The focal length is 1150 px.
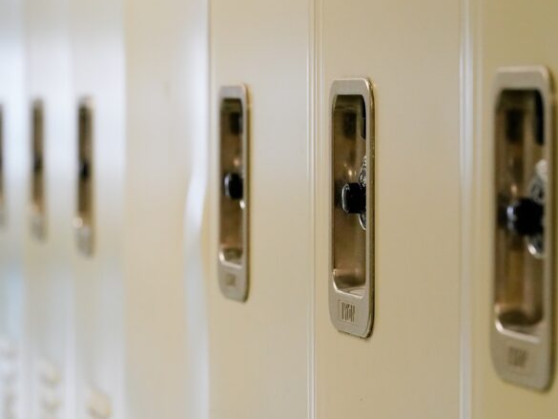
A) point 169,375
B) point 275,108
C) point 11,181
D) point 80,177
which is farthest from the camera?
point 11,181

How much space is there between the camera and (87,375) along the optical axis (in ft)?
6.40

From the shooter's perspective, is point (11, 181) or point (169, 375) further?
point (11, 181)

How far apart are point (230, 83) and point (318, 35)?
245mm

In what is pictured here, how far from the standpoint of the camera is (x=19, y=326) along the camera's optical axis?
7.90ft

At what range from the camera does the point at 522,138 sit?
0.84 metres

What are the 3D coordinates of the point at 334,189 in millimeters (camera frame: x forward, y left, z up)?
(1123, -54, 20)

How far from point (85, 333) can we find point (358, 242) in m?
0.96

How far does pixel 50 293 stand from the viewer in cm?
217

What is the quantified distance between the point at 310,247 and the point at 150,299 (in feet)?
1.78

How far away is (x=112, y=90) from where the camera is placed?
1800mm

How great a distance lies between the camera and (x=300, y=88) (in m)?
1.20

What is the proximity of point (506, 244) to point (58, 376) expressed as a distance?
142 centimetres

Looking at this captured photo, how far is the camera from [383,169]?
1018 mm

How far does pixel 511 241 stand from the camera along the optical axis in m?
0.85

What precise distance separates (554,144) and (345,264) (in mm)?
372

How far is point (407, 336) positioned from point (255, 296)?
0.36 metres

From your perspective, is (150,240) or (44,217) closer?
(150,240)

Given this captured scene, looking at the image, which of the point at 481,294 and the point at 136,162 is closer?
the point at 481,294

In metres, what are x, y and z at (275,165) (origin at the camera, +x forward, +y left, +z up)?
(1.27, 0.00, 0.05)

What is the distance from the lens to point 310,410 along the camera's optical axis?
3.93 feet

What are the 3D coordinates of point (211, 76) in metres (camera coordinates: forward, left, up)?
(1.43, 0.08, 0.17)

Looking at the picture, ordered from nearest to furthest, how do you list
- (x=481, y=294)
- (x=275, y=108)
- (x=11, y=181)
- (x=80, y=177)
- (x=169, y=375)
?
(x=481, y=294) → (x=275, y=108) → (x=169, y=375) → (x=80, y=177) → (x=11, y=181)
